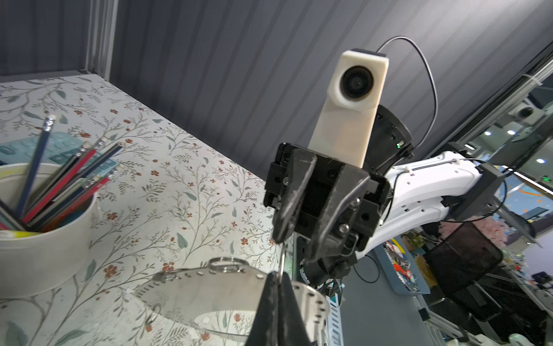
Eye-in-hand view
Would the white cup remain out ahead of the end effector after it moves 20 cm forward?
no
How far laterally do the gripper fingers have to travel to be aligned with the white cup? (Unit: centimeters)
25.0 cm to the left
